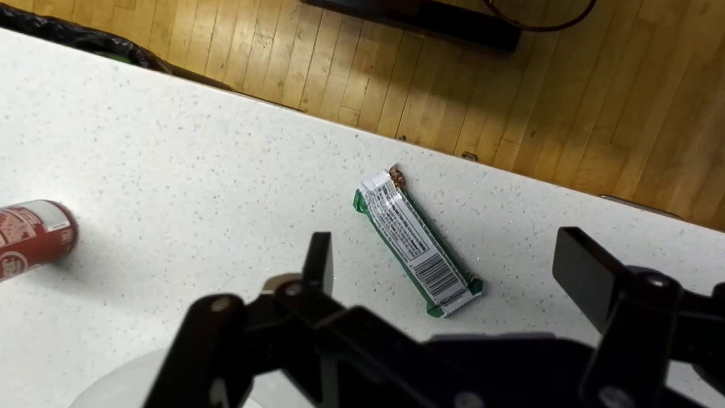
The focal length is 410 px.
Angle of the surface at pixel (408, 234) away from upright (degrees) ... 89°
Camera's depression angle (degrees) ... 79°
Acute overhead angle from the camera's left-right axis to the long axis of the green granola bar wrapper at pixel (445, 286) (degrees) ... 54°
